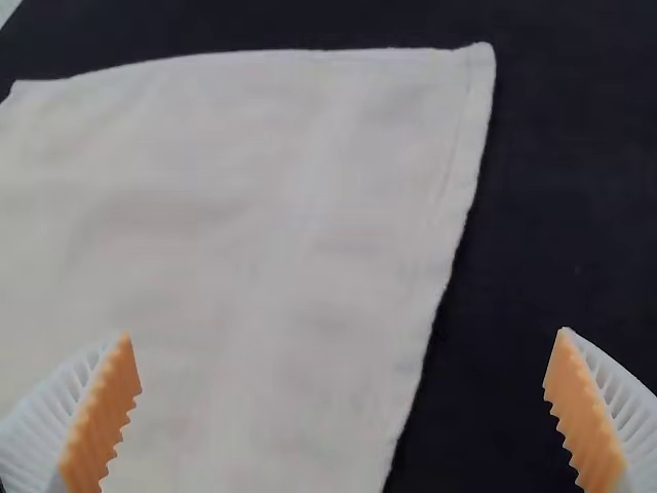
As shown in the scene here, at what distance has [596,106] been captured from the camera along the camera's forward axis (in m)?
0.24

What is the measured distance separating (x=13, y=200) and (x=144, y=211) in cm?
13.9

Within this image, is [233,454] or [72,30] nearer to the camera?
[233,454]

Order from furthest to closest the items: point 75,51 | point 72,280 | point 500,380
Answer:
point 75,51 > point 72,280 > point 500,380

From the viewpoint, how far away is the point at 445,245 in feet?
0.76

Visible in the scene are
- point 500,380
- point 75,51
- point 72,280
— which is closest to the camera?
point 500,380

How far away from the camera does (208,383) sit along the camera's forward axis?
236 millimetres

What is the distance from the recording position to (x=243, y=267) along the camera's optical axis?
258mm

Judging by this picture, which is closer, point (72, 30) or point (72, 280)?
point (72, 280)

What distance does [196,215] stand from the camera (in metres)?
0.28

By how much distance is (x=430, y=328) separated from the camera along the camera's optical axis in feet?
0.71

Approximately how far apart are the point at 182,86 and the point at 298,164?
0.12 m

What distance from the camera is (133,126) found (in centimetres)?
33.4

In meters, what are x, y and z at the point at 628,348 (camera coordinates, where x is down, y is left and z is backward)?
(0.034, -0.111, -0.186)

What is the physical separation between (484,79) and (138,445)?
0.24m

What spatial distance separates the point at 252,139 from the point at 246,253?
71mm

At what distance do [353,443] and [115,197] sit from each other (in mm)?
200

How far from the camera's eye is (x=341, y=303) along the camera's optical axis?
234 millimetres

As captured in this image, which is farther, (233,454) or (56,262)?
(56,262)

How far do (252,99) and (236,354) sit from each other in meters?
0.15

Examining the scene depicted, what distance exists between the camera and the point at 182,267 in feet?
0.88

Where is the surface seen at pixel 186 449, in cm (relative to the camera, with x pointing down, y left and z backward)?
(8.2, 6.5, -22.5)

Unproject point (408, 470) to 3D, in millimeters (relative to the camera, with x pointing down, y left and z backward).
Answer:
(78, -27, -195)
